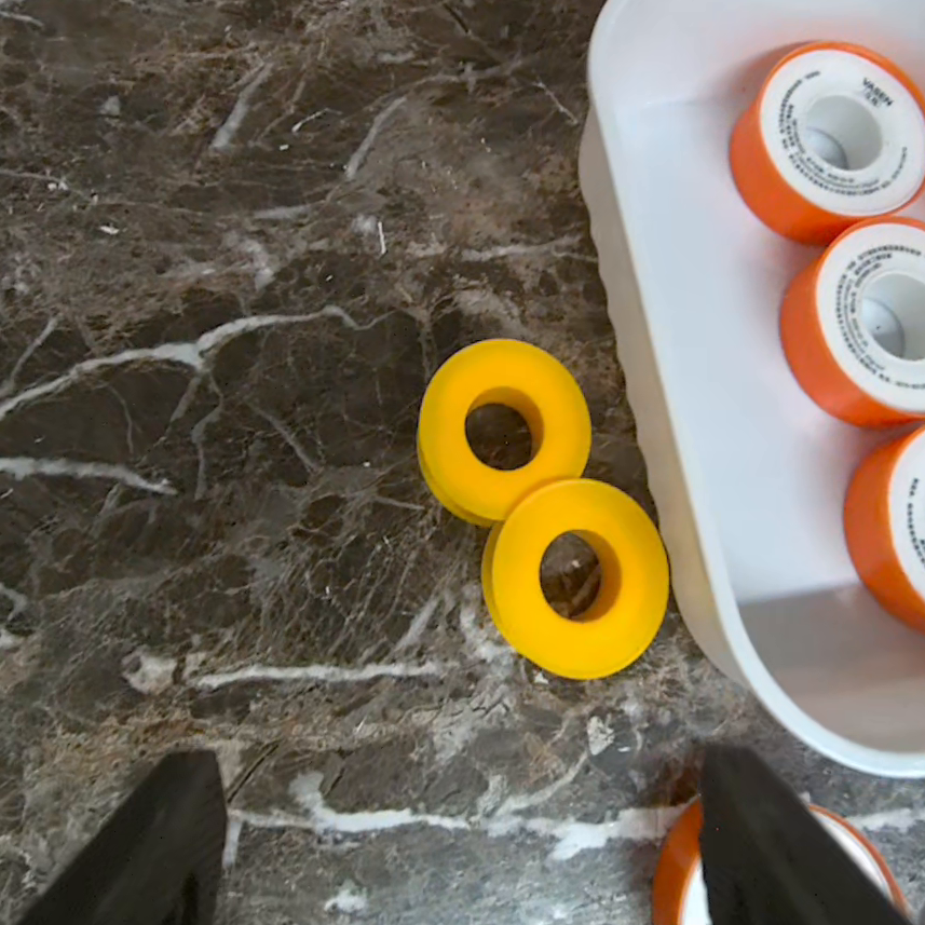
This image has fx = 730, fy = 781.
Which way should the spool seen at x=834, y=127 be pushed to move it toward the nearest side edge of the photo, left or right? -> right
In a left-to-right mirrored copy of this picture, which half holds the spool: left or right? -> left
